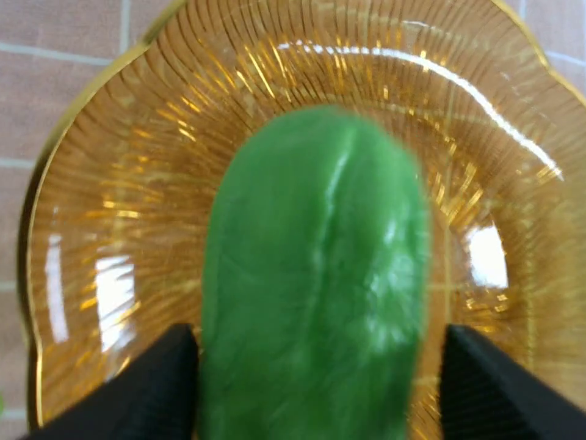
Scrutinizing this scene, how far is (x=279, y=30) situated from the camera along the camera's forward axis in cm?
20.3

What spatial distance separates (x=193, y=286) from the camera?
206 millimetres

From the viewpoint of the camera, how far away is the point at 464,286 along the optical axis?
25.4cm

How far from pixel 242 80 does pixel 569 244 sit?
0.16m

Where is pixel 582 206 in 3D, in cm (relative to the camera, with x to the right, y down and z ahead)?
(13.0, -0.6, 24.4)

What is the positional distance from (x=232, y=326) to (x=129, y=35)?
0.15 metres

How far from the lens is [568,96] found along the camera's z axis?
0.23 metres

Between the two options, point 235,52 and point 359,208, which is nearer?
point 359,208

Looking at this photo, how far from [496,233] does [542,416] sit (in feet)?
0.61

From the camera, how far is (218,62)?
0.20 m

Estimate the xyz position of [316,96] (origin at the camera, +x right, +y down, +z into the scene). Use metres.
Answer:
(0.009, -0.050, 0.221)

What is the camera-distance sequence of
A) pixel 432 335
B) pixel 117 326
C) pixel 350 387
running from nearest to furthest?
pixel 350 387
pixel 117 326
pixel 432 335

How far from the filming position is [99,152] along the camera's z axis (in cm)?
17.8

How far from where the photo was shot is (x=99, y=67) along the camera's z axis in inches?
8.15

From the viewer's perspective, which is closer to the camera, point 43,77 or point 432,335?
point 43,77

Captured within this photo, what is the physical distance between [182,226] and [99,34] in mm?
77

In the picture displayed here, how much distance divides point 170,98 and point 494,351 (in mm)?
136

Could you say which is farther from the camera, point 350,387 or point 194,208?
point 194,208

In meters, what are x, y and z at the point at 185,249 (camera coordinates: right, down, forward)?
(-0.040, 0.011, 0.206)

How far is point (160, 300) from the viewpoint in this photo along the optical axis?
198mm

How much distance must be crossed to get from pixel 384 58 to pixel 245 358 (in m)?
0.15

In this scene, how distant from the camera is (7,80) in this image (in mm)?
195

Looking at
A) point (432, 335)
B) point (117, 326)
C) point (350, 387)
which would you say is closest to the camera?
point (350, 387)
